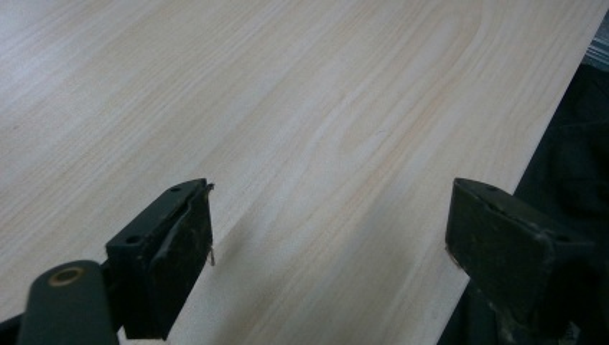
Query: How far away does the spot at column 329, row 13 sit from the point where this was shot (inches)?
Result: Approx. 6.6 in.
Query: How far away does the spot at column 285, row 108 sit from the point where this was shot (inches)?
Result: Approx. 5.6 in.
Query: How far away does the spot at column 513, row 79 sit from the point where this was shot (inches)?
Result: Approx. 6.0 in.
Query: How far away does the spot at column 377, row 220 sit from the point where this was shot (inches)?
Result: Approx. 4.8 in.
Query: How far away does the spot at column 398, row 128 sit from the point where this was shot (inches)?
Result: Approx. 5.5 in.
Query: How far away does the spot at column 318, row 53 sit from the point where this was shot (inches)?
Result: Approx. 6.1 in.
